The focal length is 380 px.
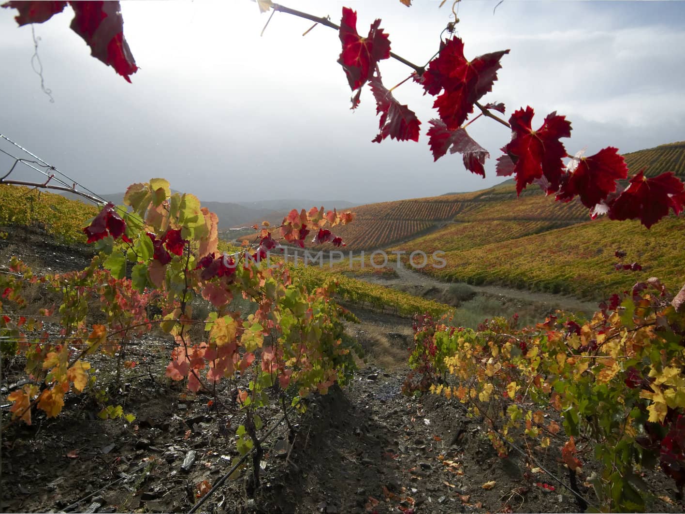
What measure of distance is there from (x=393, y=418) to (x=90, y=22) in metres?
4.80

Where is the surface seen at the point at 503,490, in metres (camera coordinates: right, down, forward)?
(1.21, 1.76, 2.89)

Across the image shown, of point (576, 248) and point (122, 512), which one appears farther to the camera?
point (576, 248)

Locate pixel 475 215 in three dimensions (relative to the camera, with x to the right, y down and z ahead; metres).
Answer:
(21.86, -6.75, 62.90)

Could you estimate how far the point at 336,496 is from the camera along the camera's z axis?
8.49 ft

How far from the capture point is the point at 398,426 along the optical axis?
4354 millimetres

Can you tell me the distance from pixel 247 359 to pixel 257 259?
0.62 metres

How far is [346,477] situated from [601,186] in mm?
2891

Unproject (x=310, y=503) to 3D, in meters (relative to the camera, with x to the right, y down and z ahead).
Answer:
(-0.20, 1.55, 2.38)

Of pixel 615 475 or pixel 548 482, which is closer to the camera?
pixel 615 475

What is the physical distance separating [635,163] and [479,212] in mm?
22075

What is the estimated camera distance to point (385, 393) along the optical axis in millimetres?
5667

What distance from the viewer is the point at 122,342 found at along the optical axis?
300cm

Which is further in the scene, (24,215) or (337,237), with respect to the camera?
(24,215)

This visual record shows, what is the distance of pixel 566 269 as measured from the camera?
29.3m

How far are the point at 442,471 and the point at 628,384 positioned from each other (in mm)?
2061

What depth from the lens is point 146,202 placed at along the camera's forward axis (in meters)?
1.49

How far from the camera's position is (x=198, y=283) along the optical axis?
74.3 inches

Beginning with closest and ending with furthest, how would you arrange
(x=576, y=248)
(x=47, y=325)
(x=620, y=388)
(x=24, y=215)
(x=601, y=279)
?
(x=620, y=388), (x=47, y=325), (x=24, y=215), (x=601, y=279), (x=576, y=248)

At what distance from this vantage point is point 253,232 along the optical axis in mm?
3239

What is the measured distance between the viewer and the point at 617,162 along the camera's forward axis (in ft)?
2.19

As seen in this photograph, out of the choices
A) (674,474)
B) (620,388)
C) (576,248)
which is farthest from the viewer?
(576,248)

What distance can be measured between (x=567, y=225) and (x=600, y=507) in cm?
5148
